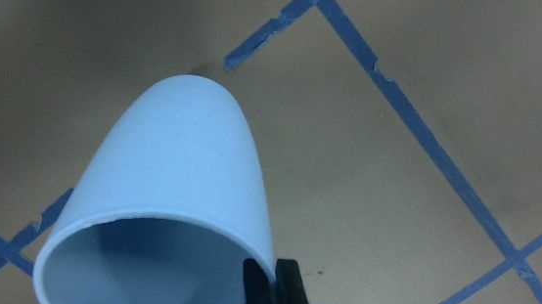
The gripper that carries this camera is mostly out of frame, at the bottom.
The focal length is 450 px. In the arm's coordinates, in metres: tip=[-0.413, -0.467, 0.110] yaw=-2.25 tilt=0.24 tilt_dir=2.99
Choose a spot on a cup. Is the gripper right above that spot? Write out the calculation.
Cup: at (177, 185)
Spot straight below the gripper: (231, 161)
Error right in the image ≈ -0.030 m
Error up in the image ≈ 0.047 m (as if seen from straight overhead; perspective puts the point's pixel below the landing spot)
Image right, in the arm's axes = (cos(yaw), sin(yaw)) = (cos(-2.25), sin(-2.25)) = (-0.628, -0.778)
Image up, in the arm's axes = (-sin(yaw), cos(yaw)) = (0.778, -0.628)
Move = error right × image right + error up × image up = -0.030 × (-0.628, -0.778) + 0.047 × (0.778, -0.628) = (0.055, -0.006) m
Target = tip + move = (-0.413, -0.467) + (0.055, -0.006) = (-0.358, -0.473) m
Distance to move = √(0.055² + (-0.006)²) = 0.055 m
Lined up (within 0.02 m)? 0.055 ≥ 0.02, so no
